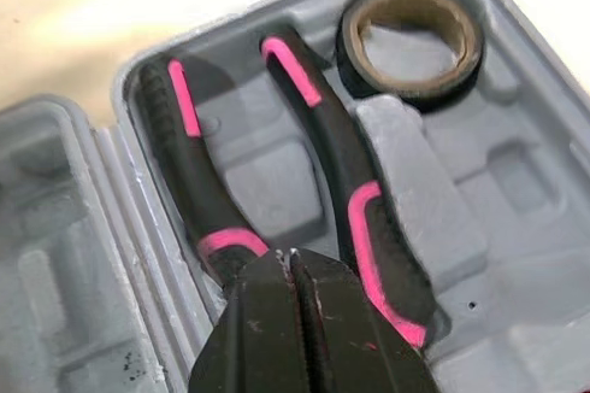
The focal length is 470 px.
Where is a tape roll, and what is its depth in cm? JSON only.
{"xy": [412, 37], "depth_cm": 14.4}
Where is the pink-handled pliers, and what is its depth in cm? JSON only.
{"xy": [343, 194], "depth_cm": 12.4}
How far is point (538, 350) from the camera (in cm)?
11.0
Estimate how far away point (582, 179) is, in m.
0.12
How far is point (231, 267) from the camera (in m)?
0.12
